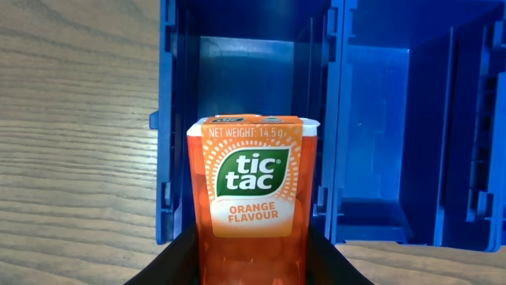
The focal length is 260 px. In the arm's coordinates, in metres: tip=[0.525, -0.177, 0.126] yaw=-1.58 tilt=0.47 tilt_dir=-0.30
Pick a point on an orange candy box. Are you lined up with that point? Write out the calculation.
Orange candy box: at (253, 197)
Spot straight below the gripper: (248, 238)
Gap right in the picture ≈ 0.000 m
Gap up in the picture ≈ 0.021 m
Picture right, in the arm's axes = (cos(yaw), sin(yaw)) = (cos(-1.58), sin(-1.58)) = (-0.009, -1.000)
Picture up, in the arm's axes = (-sin(yaw), cos(yaw)) = (1.000, -0.009)
Move = gap right × picture right + gap up × picture up = 0.000 × (-0.009, -1.000) + 0.021 × (1.000, -0.009) = (0.021, 0.000) m
Target = tip + move = (0.525, -0.177) + (0.021, 0.000) = (0.546, -0.177) m
Length of the move = √(0.021² + 0.000²) = 0.021 m
Lined up (within 0.02 m)? 0.021 ≥ 0.02, so no
